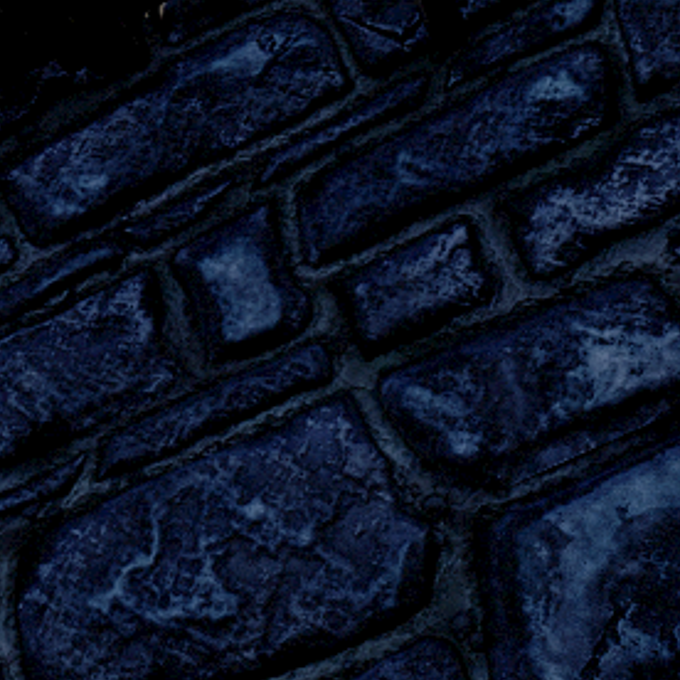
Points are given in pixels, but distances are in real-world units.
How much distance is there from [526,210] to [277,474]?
1.05 meters

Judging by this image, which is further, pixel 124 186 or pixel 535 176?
pixel 124 186

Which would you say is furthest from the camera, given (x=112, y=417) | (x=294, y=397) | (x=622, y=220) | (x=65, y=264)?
(x=65, y=264)

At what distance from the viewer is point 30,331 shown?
272 centimetres

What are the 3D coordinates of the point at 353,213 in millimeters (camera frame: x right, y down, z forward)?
(48, -402, 2451)

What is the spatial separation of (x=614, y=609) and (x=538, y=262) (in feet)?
3.08

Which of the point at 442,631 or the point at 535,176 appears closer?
the point at 442,631

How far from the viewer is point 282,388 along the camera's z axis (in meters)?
2.37

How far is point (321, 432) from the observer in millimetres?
2287

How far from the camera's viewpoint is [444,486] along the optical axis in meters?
2.13

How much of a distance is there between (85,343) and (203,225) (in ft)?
1.76

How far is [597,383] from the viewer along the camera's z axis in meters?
2.07

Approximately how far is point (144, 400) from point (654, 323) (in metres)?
1.53

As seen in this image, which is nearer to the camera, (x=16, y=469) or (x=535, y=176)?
(x=535, y=176)

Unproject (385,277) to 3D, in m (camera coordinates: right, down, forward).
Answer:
(0.14, -0.19, 2.36)

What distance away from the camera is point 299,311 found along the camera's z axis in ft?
7.93

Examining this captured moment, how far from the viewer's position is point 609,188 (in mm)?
2204

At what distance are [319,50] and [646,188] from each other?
1.21m

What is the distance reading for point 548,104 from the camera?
2338mm

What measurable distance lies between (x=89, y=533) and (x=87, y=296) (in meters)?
0.76

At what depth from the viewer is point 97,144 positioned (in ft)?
9.39

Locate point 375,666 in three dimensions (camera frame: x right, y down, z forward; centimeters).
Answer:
(10, 83, 206)

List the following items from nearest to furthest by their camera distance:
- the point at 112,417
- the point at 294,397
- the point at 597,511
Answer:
the point at 597,511 → the point at 294,397 → the point at 112,417
